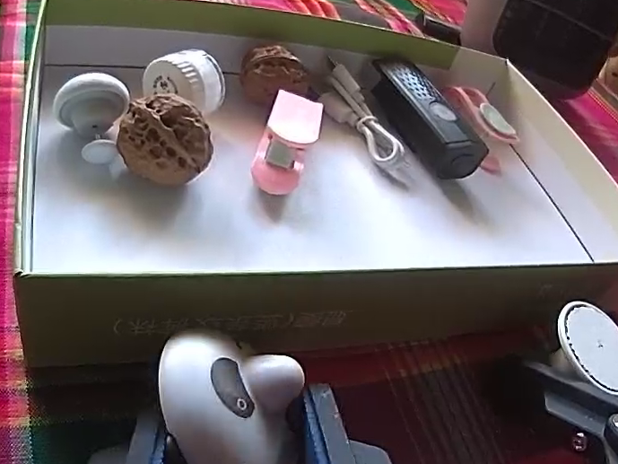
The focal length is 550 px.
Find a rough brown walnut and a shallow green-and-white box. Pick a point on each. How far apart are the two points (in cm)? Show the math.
Rough brown walnut: pixel (163, 135), depth: about 16.5 cm
Shallow green-and-white box: pixel (83, 252), depth: about 15.5 cm
Offset in the image plane: about 4.2 cm
Depth offset = 16.5 - 15.5 = 1.0 cm
Total distance = sqrt(offset in the image plane^2 + depth offset^2) = sqrt(4.2^2 + 1.0^2) = 4.3 cm
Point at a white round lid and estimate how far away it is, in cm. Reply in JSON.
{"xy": [592, 341], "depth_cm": 13.7}
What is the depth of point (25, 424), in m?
0.12
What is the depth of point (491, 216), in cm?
22.0
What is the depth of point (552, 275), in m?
0.15
